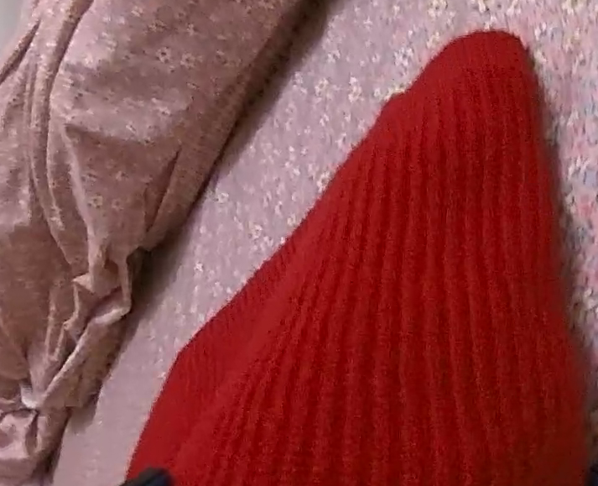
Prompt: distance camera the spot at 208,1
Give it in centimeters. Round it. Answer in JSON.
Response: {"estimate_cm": 41}

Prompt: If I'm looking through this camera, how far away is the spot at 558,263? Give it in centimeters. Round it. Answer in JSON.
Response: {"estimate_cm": 16}

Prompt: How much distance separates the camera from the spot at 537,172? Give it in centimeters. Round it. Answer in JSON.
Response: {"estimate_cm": 18}

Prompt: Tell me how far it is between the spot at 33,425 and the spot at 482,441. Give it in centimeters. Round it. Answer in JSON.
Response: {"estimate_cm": 92}

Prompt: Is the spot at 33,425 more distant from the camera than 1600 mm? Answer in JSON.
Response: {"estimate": false}

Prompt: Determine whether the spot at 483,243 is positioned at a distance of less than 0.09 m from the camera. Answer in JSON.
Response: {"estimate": false}

